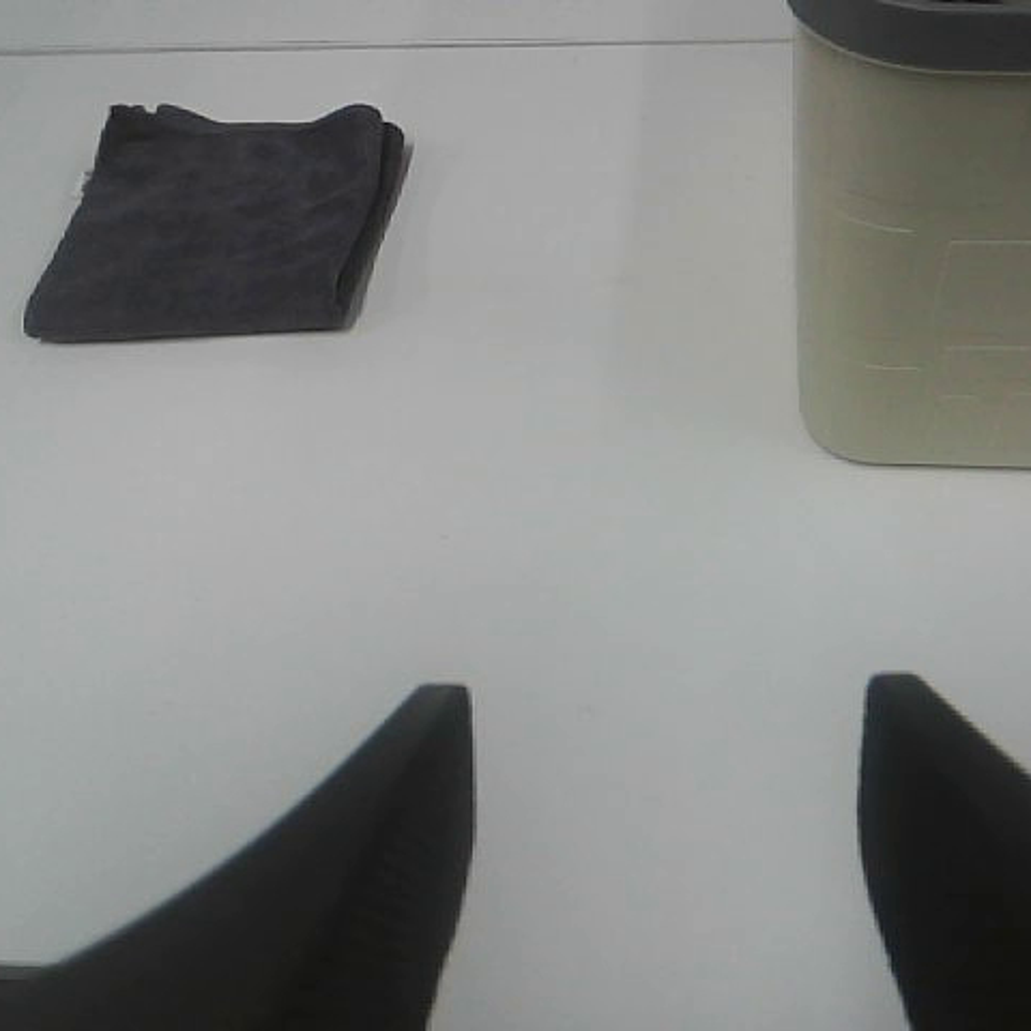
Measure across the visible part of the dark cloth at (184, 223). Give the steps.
Actual size ~ 15.7 cm
Edges: (69, 223), (383, 223)
Size in pixels = 383 - 69 = 314 px
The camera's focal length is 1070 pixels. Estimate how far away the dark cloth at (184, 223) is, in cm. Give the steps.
Depth = focal length * actual size / size in pixels = 1070 * 15.7 / 314 = 53.5 cm
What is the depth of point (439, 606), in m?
0.424
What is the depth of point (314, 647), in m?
0.414
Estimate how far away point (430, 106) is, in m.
0.653
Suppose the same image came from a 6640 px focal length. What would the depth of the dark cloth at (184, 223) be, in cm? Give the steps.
Depth = focal length * actual size / size in pixels = 6640 * 15.7 / 314 = 332.0 cm
